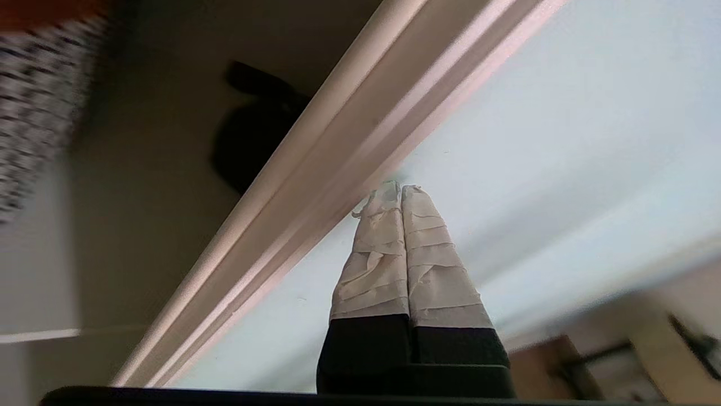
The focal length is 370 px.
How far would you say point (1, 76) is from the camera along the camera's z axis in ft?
0.773
